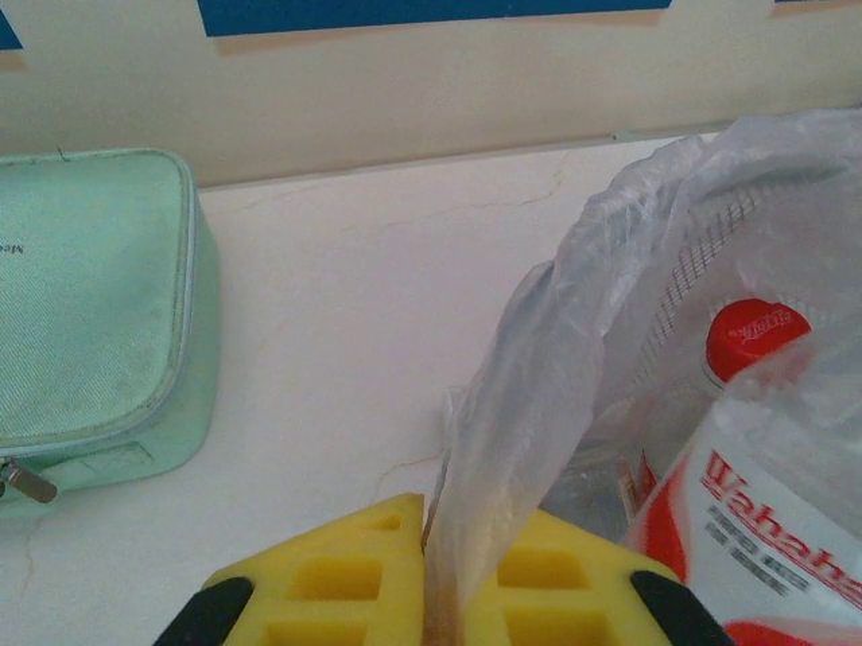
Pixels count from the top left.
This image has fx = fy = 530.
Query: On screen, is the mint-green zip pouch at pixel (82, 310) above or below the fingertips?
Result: above
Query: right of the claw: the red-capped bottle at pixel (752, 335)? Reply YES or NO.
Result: YES
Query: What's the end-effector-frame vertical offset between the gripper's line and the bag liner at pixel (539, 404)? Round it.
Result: 3 centimetres up
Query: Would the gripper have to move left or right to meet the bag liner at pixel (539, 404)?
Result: right
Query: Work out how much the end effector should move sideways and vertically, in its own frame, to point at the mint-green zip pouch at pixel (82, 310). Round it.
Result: 21 centimetres left; 6 centimetres down
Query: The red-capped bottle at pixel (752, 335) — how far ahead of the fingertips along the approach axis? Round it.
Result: roughly 8 centimetres
